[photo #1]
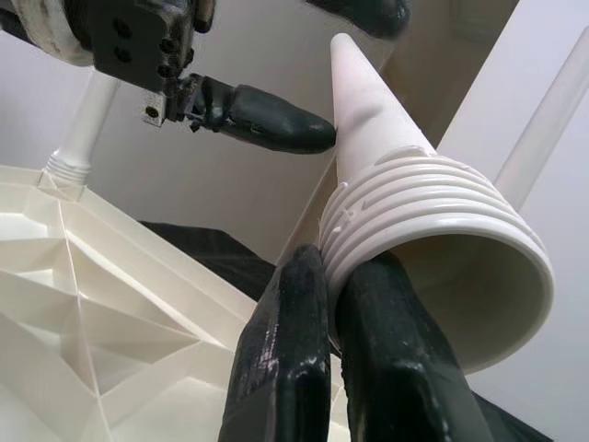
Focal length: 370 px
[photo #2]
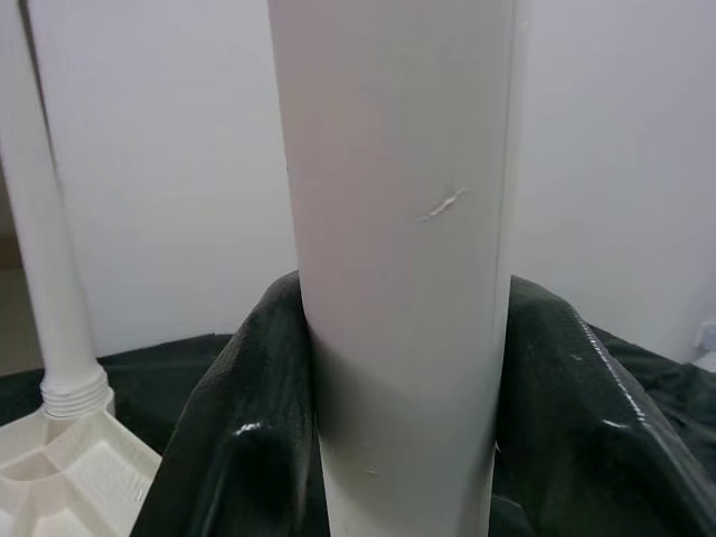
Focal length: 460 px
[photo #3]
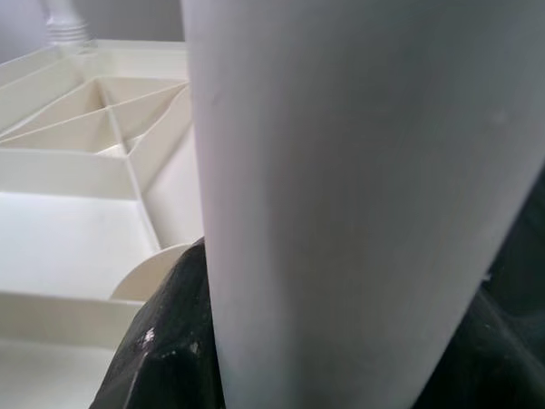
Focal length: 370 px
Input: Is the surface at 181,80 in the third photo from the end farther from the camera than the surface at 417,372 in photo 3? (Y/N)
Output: Y
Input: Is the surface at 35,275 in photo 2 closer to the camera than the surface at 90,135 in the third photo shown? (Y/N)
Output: N
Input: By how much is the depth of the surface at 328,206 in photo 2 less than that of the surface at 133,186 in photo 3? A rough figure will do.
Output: 8 inches
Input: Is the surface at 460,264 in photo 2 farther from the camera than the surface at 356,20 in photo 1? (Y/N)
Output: N
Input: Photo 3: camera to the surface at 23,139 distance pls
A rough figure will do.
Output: 12 inches
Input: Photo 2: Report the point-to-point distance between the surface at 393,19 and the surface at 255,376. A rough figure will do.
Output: 2 inches
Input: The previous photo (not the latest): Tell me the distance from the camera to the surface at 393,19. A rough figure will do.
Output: 2 inches
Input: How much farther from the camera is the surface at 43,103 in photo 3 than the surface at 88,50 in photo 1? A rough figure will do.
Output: 10 inches
